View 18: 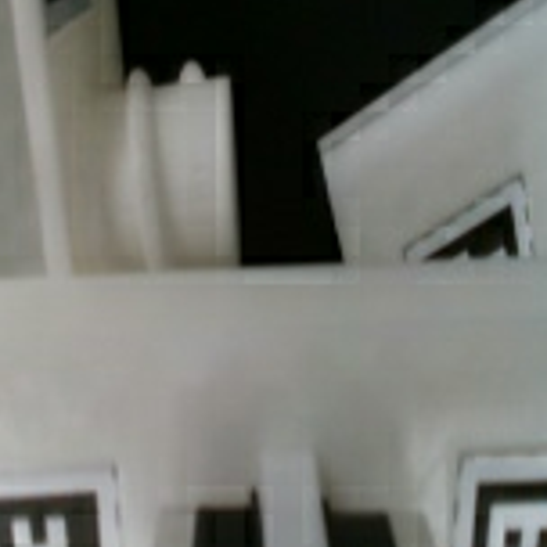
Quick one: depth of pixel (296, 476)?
72 mm
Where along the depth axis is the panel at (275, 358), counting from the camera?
71 mm
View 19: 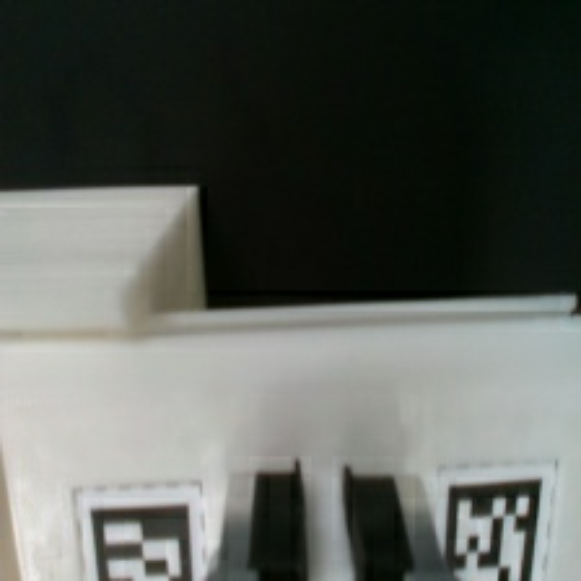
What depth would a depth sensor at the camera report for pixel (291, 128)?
125 mm
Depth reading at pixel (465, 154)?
125 mm
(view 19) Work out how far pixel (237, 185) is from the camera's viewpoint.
129 mm
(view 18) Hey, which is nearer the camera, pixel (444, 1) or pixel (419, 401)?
pixel (419, 401)
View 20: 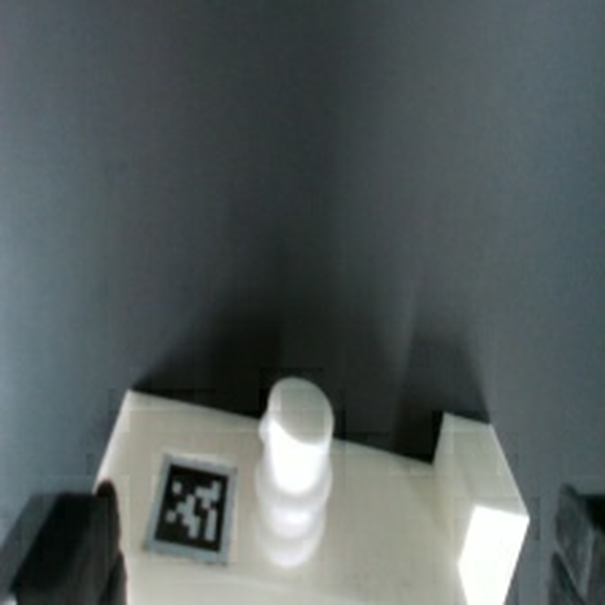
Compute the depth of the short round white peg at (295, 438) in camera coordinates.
123 mm
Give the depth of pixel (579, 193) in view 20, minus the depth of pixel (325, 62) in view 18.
25 mm
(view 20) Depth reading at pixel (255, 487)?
145 mm
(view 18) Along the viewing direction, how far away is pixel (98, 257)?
88 mm
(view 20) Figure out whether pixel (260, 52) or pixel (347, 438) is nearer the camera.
pixel (260, 52)
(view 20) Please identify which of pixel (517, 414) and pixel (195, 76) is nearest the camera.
pixel (195, 76)
